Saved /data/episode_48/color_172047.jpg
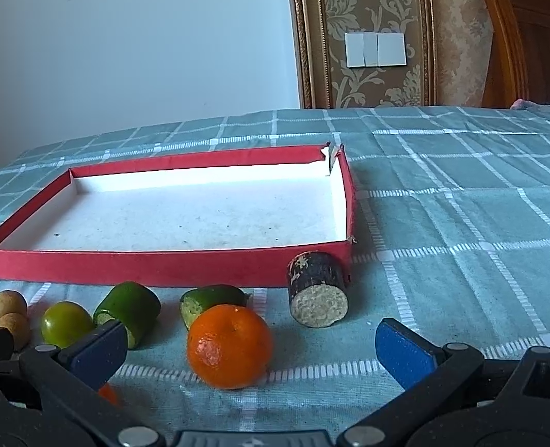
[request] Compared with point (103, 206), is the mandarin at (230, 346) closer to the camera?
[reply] yes
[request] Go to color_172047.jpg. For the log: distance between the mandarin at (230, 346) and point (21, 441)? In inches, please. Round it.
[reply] around 5 inches
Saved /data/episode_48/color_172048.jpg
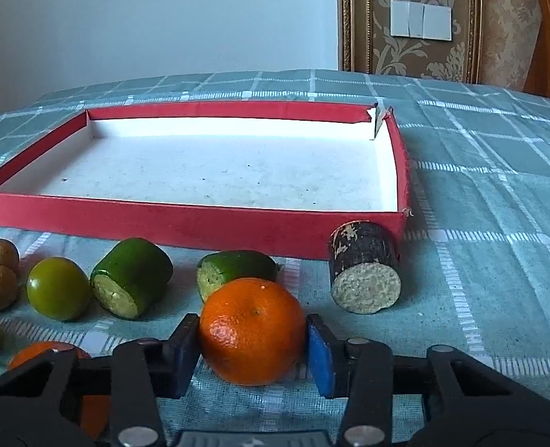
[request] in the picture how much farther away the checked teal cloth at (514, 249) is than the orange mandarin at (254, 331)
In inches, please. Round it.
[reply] around 4 inches
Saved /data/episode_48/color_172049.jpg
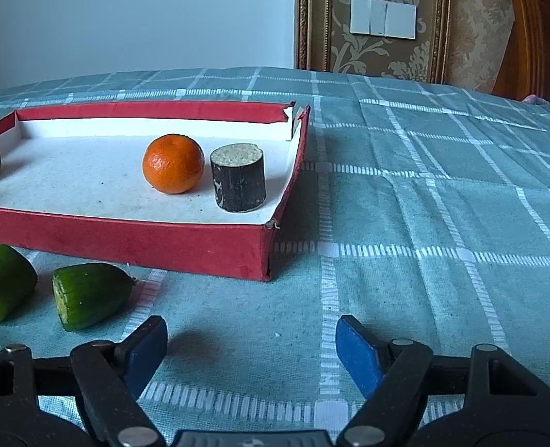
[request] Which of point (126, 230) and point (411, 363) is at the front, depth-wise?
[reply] point (411, 363)
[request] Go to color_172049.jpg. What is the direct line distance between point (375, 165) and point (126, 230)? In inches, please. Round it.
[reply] around 8 inches
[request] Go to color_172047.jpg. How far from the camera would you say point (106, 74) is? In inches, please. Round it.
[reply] around 33 inches
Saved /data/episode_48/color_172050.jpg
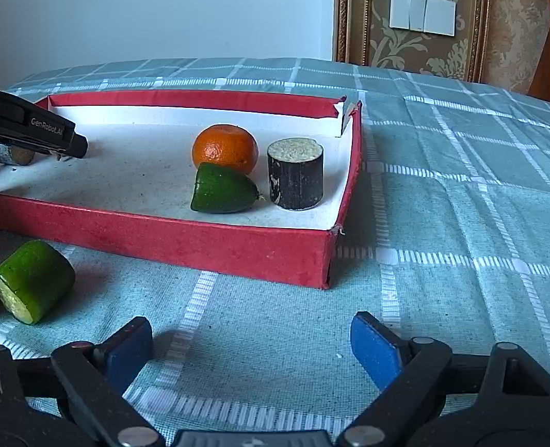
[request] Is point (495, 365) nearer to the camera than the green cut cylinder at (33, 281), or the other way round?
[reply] point (495, 365)
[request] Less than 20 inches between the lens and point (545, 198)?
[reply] yes
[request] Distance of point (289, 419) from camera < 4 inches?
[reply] no
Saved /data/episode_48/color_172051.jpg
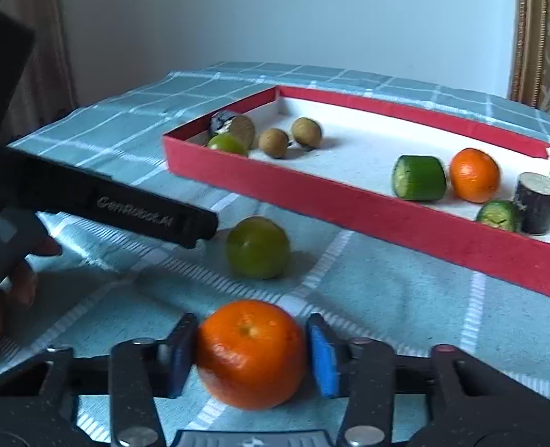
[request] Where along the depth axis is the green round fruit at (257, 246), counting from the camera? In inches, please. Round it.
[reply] around 8 inches
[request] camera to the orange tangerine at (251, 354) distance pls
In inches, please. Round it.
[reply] around 5 inches
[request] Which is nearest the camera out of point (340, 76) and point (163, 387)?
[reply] point (163, 387)
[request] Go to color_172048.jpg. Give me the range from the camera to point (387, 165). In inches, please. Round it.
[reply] around 12 inches
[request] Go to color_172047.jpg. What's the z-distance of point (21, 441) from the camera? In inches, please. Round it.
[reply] around 2 inches
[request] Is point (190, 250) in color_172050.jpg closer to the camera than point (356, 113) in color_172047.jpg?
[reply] yes
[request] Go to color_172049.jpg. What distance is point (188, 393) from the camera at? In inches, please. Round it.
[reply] around 6 inches
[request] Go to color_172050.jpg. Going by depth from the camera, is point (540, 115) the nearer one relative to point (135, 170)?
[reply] no
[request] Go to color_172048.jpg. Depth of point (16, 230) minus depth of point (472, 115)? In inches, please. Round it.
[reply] around -8 inches
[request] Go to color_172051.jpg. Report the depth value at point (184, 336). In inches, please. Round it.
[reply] around 5 inches
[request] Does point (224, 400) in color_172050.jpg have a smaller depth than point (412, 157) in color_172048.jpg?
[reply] yes
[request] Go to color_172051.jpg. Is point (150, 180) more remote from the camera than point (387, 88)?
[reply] no
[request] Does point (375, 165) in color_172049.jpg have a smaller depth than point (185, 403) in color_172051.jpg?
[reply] no
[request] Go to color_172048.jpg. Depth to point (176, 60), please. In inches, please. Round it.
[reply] around 33 inches
